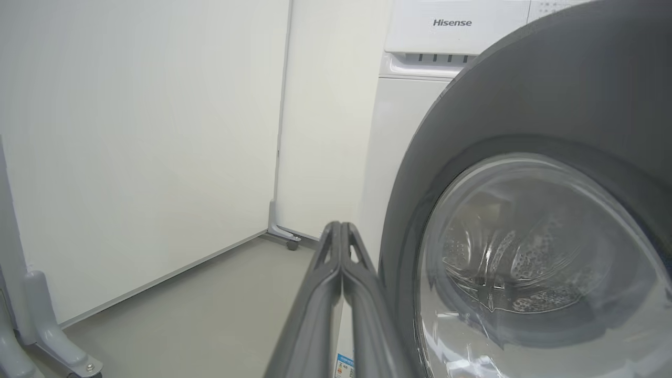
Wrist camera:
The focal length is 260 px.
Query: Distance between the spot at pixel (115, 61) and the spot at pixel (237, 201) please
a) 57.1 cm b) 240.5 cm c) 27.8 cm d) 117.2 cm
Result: a
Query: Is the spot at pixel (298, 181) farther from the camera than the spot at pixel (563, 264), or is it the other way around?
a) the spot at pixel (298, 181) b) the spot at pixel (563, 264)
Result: a
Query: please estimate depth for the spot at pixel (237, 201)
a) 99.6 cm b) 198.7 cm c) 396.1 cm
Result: a
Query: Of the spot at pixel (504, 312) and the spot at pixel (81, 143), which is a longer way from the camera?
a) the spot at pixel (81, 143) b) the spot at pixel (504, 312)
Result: a
